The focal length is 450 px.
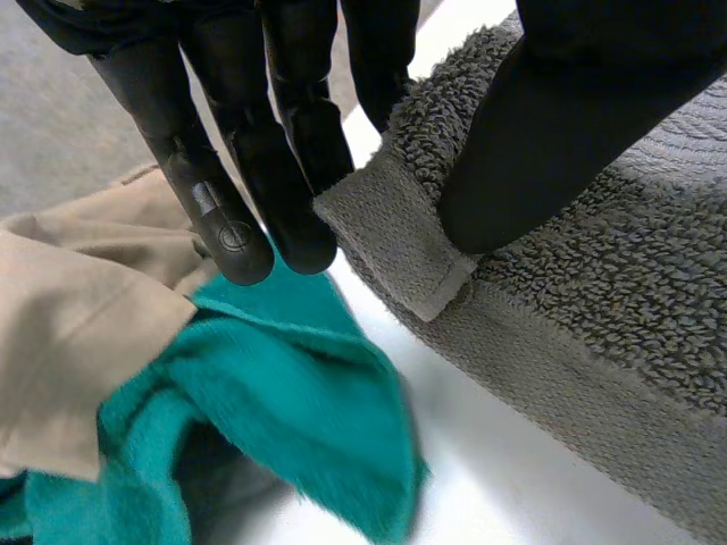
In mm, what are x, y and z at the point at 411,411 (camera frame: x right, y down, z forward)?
(22, 64, 211)

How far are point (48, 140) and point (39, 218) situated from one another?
39.1 centimetres

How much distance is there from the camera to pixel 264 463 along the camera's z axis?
19.3 centimetres

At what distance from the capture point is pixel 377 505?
181mm

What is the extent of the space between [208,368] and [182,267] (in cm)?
9.0

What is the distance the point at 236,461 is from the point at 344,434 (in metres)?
0.063

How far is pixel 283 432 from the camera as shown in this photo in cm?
20.5

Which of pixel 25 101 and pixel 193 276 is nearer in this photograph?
pixel 193 276

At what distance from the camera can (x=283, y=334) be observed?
0.227 meters

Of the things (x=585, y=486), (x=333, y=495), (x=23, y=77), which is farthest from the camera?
(x=23, y=77)

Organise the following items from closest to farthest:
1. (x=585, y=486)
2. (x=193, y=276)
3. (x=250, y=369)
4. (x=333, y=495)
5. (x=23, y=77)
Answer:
(x=585, y=486) → (x=333, y=495) → (x=250, y=369) → (x=193, y=276) → (x=23, y=77)

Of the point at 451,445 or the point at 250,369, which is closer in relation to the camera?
the point at 451,445

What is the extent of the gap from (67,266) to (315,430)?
135mm

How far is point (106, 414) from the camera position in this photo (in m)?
0.195

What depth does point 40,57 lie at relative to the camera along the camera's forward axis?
517 millimetres

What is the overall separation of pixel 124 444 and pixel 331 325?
11.5 centimetres

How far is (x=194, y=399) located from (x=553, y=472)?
0.517ft

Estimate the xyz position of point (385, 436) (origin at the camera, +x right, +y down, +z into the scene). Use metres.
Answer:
(0.009, 0.072, 0.200)

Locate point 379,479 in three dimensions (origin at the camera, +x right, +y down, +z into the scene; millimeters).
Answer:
(6, 86, 188)

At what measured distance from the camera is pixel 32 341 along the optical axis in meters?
0.175

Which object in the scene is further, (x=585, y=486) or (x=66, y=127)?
(x=66, y=127)

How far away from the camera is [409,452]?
0.191 meters

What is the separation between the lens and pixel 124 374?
0.201 m
